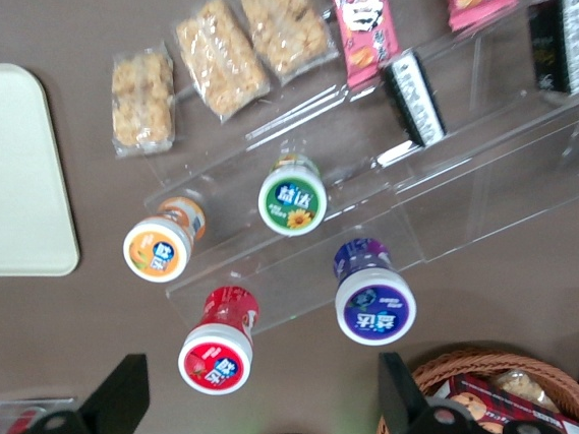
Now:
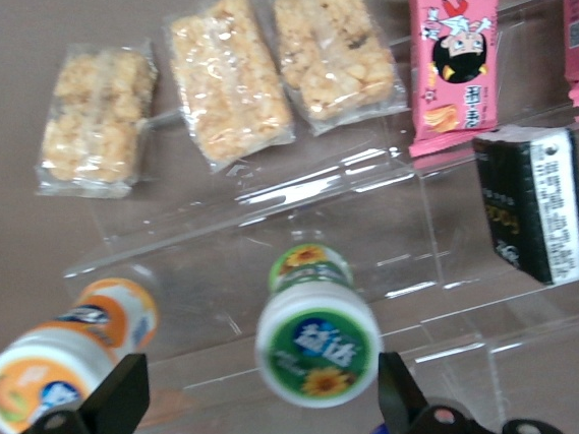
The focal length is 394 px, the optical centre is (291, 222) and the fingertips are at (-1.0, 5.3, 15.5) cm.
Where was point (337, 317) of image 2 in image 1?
[296, 180]
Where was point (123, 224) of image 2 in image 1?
[171, 169]
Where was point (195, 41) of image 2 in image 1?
[194, 36]
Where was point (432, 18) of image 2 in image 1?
out of view
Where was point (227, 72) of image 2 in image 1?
[218, 53]
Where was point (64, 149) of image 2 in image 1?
[127, 125]
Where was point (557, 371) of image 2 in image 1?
[439, 197]
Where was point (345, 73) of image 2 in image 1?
[294, 39]
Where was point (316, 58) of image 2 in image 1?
[274, 32]
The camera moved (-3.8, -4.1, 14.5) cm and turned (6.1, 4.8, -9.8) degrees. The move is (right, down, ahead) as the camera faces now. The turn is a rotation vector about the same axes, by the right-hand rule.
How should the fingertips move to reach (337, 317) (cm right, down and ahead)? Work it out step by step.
Match in image 1: (296, 180)
Lens distortion: small
Without the rotation = (296, 180) rotated by (-6.1, -4.8, 9.8) degrees = (267, 221)
Shift in y = 221 - 317 = -96 px
Pixels from centre = 221 - 222 = -1 px
Depth = (focal length * move down - pixels from centre * move ahead) / shift = (394 * (-4.1) - (-1) * 14.5) / (-96) = (-1615.4 - (-14.5)) / (-96) = -1600.9 / (-96) = 16.7 cm
Right of the camera = (x - centre x) * depth / focal length = (337 - 291) * 16.7 / 394 = 1.9 cm
Down from the camera = (y - centre y) * depth / focal length = (317 - 222) * 16.7 / 394 = 4.0 cm
From the fingertips = (right, down, depth) - fingertips = (1.9, 4.0, 16.7) - (-1.0, 5.3, 15.5) = (2.9, -1.3, 1.2) cm
Between the fingers? maybe
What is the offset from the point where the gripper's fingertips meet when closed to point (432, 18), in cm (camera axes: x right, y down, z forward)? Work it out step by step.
Match in image 1: out of view, so can't triangulate
Estimated depth: about 23.3 cm
Right of the camera: about 8.5 cm
Down from the camera: about -12.2 cm
From the fingertips = (right, down, depth) - fingertips = (8.5, -12.2, 23.3) - (-1.0, 5.3, 15.5) = (9.5, -17.5, 7.8) cm
Between the fingers? no
